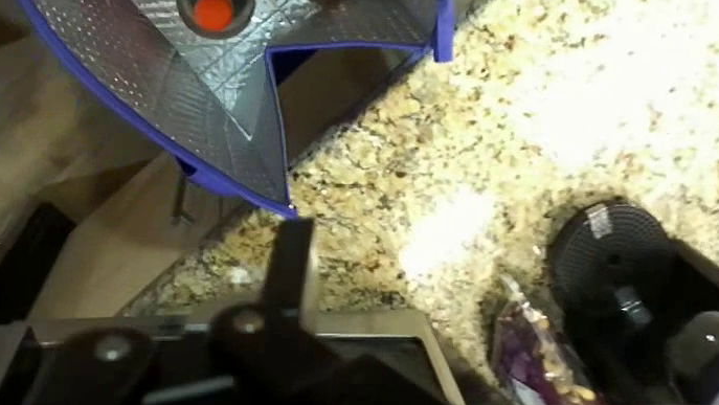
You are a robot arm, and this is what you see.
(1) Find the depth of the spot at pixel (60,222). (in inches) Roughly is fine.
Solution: 61in
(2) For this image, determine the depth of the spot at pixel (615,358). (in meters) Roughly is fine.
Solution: 0.74m
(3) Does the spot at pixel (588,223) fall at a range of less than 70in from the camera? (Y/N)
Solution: Y
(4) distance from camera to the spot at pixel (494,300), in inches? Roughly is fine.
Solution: 32in
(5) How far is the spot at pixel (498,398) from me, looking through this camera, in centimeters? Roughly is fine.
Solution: 86cm
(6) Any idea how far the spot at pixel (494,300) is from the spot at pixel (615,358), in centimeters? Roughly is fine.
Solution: 14cm
